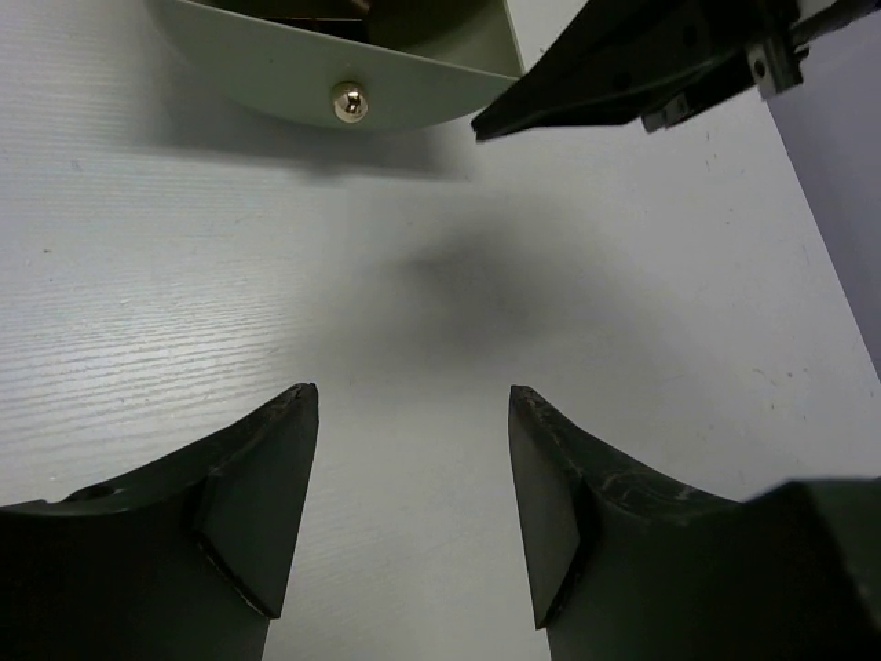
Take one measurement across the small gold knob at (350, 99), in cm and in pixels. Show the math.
Actual span ≈ 2.1 cm
Opposite edges: (350, 83), (350, 123)
Span in the image = 123 - 83 = 40 px
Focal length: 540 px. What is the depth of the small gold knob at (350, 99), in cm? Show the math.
Depth = focal length · actual span / span in the image = 540 · 2.1 / 40 = 28.4 cm
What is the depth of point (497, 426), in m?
0.367
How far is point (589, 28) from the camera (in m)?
0.207
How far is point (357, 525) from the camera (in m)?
0.306
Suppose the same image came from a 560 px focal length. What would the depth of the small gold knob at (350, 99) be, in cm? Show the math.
Depth = focal length · actual span / span in the image = 560 · 2.1 / 40 = 29.4 cm
